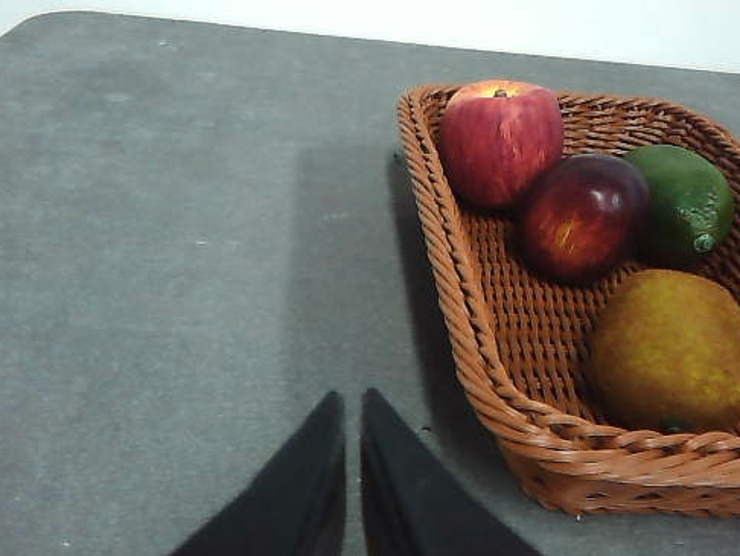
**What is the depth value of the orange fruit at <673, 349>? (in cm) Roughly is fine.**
25 centimeters.

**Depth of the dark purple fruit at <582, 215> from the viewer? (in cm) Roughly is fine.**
32 centimeters.

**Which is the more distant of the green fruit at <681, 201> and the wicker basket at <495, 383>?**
The green fruit.

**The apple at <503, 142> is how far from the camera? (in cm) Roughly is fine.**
37 centimeters.

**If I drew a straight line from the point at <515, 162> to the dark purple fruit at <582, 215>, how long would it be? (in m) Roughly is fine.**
0.06 meters.

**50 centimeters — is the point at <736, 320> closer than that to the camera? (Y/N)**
Y.

